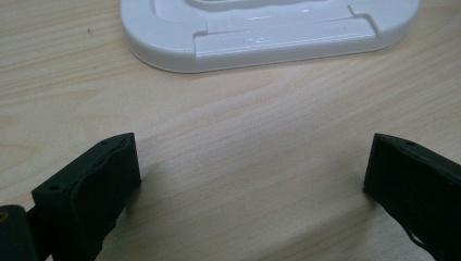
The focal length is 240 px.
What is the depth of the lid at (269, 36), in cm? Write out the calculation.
True span ≈ 14.6 cm
Endpoints: (126, 36), (402, 36)
Span in pixels = 402 − 126 = 276 px
Depth = focal length × true span ÷ span in pixels = 240 × 14.6 ÷ 276 = 12.7 cm
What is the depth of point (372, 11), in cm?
12.4
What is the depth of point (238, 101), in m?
0.114
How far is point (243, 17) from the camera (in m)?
0.128
